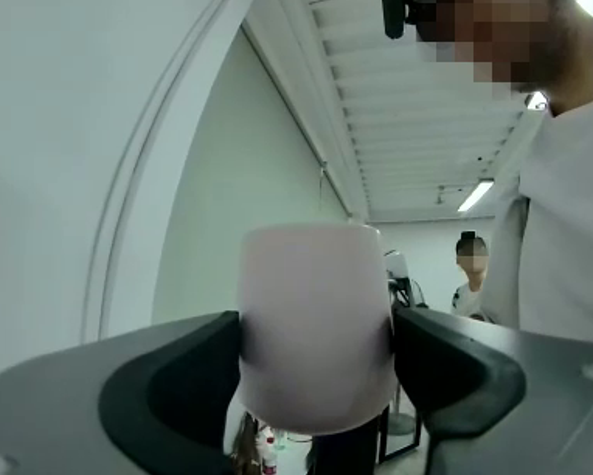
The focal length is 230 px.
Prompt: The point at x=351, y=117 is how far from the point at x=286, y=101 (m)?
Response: roughly 0.918 m

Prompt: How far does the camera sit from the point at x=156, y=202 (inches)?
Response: roughly 17.0 in

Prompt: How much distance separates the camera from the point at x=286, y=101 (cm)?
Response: roughly 154.0 cm

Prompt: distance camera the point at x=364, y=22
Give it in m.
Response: roughly 1.143 m

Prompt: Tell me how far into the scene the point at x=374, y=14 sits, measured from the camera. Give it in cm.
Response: roughly 107.3 cm

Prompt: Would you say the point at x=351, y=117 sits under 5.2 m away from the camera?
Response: yep

